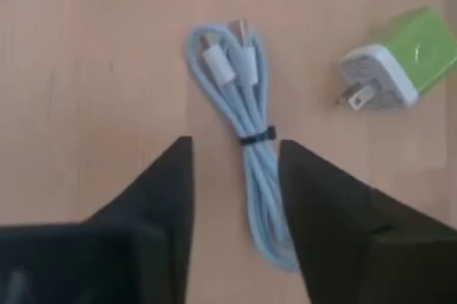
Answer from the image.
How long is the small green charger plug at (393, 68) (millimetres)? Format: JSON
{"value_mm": 55}
